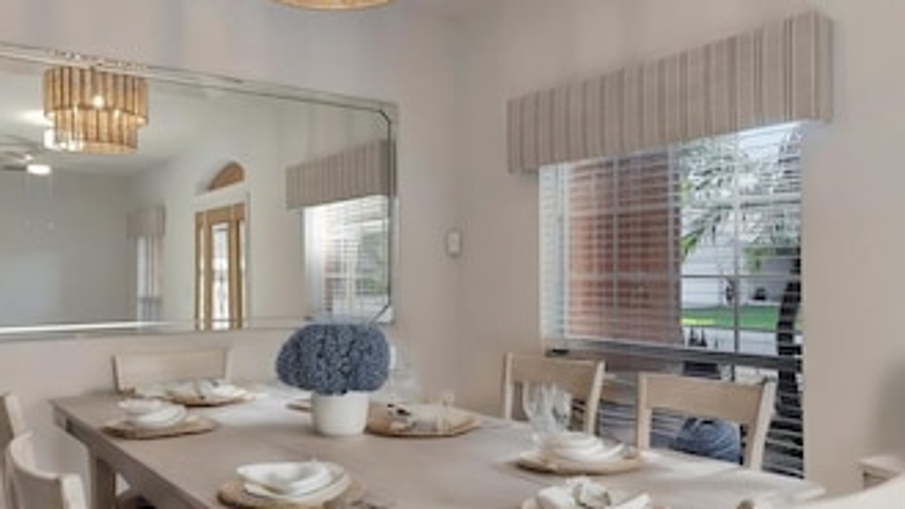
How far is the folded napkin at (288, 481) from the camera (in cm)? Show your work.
Opposite edges: (238, 477), (339, 470)
Physical span ≈ 20.0 cm
Span in pixels = √((339 - 238)² + (477 - 470)²) = 101 px
Focal length ≈ 780 px
Depth = focal length · physical span / span in pixels = 780 · 20.0 / 101 = 154.5 cm
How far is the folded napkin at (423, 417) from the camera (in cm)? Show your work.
Opposite edges: (388, 419), (472, 419)
Physical span ≈ 24.3 cm
Span in pixels = 472 - 388 = 84 px
Depth = focal length · physical span / span in pixels = 780 · 24.3 / 84 = 225.6 cm
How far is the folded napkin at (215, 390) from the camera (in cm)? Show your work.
Opposite edges: (180, 392), (249, 392)
Physical span ≈ 24.1 cm
Span in pixels = 249 - 180 = 69 px
Depth = focal length · physical span / span in pixels = 780 · 24.1 / 69 = 272.4 cm
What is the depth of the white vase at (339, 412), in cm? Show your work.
Opposite edges: (310, 414), (368, 414)
Physical span ≈ 15.7 cm
Span in pixels = 368 - 310 = 58 px
Depth = focal length · physical span / span in pixels = 780 · 15.7 / 58 = 211.1 cm
